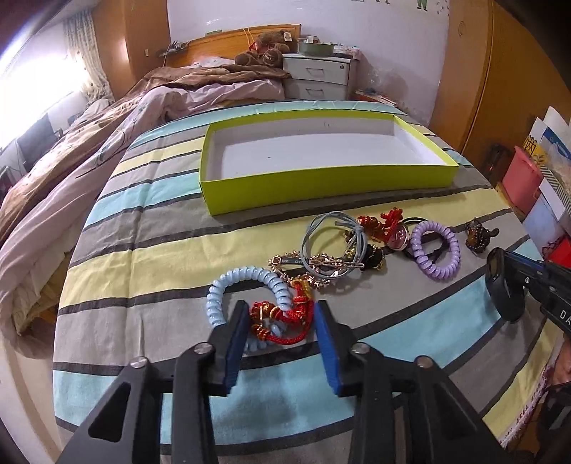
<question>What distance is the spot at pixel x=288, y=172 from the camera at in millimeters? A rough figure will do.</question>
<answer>157</answer>
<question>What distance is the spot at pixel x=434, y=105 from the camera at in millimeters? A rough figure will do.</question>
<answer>1055</answer>
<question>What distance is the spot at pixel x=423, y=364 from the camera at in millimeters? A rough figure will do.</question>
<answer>61</answer>
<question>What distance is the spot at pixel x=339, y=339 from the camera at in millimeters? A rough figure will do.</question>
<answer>82</answer>
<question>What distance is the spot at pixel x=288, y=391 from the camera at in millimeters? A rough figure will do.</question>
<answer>100</answer>
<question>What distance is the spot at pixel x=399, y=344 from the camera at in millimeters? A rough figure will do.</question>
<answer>112</answer>
